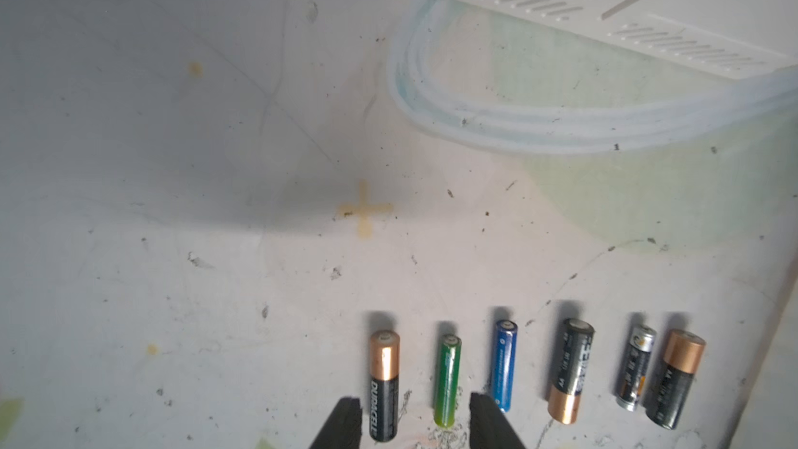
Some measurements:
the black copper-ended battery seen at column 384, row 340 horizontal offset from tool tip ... Left: 0.6 inches
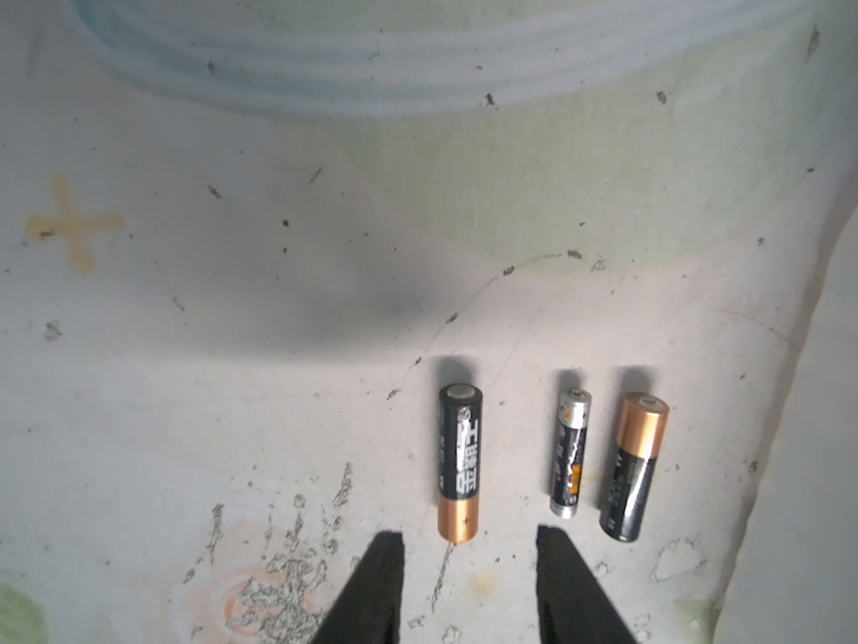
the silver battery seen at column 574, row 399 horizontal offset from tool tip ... Right: 1.3 inches
